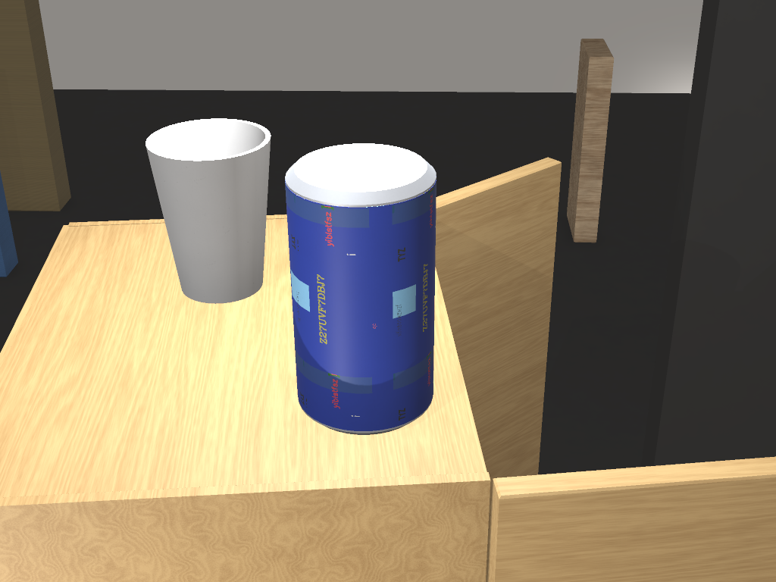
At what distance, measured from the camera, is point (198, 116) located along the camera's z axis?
4.841 metres

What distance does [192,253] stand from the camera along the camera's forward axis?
1.893 ft

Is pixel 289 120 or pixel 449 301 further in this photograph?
pixel 289 120

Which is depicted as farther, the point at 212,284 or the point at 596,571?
the point at 212,284

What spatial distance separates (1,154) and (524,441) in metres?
3.316

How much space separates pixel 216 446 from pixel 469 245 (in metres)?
0.328

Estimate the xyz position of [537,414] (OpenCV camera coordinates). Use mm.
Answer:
(130, 107, 894)

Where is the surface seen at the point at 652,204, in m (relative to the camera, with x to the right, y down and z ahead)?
(0.996, -0.323, 3.880)

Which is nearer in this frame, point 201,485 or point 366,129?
point 201,485

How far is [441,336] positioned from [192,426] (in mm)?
146

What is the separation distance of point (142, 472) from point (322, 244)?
0.429 ft

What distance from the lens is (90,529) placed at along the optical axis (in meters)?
0.447

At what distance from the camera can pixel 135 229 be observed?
0.686m

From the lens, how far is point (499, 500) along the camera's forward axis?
0.441 metres

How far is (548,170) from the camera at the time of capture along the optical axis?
783mm

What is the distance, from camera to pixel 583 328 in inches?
120.99

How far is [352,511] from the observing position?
0.453m
